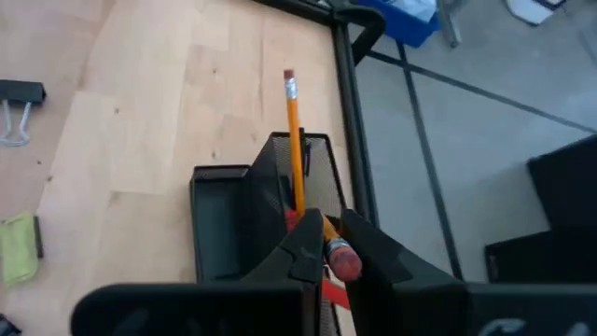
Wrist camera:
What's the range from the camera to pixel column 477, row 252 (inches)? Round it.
65 inches.
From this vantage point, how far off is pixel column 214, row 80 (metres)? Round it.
0.35 metres.
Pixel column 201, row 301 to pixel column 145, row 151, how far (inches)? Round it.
11 inches.
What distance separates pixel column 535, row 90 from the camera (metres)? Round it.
2.76 metres.
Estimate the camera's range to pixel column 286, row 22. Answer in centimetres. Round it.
45 centimetres.
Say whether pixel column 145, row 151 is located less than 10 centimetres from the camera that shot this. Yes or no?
No.
